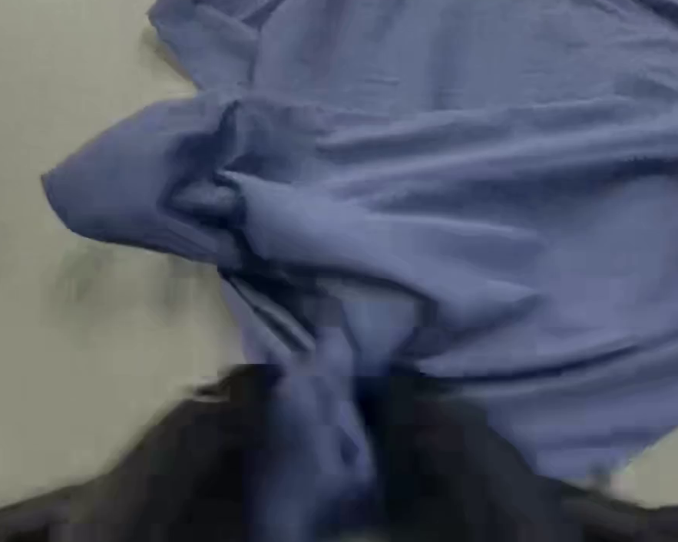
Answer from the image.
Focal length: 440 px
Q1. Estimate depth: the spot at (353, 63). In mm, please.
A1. Looks like 182 mm.

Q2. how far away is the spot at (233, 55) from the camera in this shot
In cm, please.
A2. Depth: 18.8 cm.

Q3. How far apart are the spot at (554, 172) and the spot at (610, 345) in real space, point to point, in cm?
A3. Straight line: 6.7 cm.

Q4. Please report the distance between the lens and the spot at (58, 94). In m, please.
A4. 0.183 m from the camera.

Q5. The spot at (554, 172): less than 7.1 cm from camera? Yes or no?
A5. no

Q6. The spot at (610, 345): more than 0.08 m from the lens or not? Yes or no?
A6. yes

